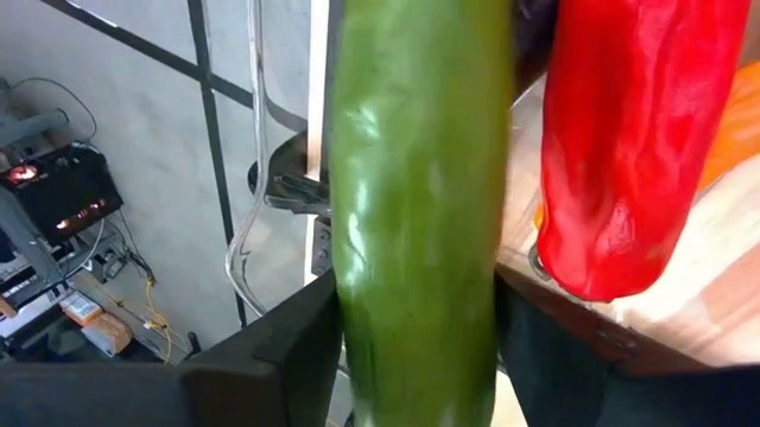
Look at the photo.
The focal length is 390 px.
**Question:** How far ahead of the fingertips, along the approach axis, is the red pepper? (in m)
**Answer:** approx. 0.007 meters

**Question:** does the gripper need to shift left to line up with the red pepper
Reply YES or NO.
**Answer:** NO

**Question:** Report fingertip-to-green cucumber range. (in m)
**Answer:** approx. 0.036 meters

